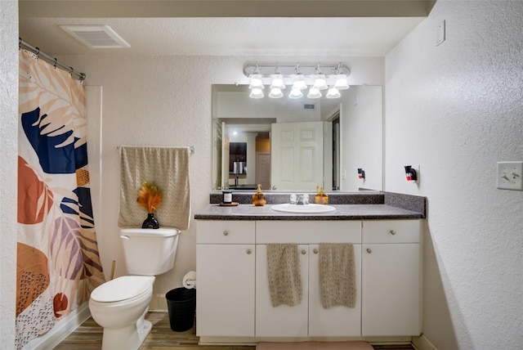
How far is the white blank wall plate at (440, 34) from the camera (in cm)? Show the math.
Opposite edges: (443, 19), (440, 44)
Actual size ≈ 14.4 cm
Size in the image = √((443 - 440)² + (44 - 19)²) = 25 px
Focal length ≈ 270 px
Depth = focal length × actual size / size in the image = 270 × 14.4 / 25 = 155.5 cm
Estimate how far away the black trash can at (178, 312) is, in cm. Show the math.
Opposite edges: (180, 287), (180, 332)
Actual size ≈ 32.4 cm
Size in the image = 332 - 287 = 45 px
Depth = focal length × actual size / size in the image = 270 × 32.4 / 45 = 194.4 cm
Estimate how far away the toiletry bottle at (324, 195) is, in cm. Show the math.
Opposite edges: (322, 186), (322, 204)
Actual size ≈ 14.4 cm
Size in the image = 204 - 186 = 18 px
Depth = focal length × actual size / size in the image = 270 × 14.4 / 18 = 216.0 cm
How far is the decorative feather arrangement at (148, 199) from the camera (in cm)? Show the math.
Opposite edges: (150, 181), (150, 213)
Actual size ≈ 25.4 cm
Size in the image = 213 - 181 = 32 px
Depth = focal length × actual size / size in the image = 270 × 25.4 / 32 = 214.3 cm
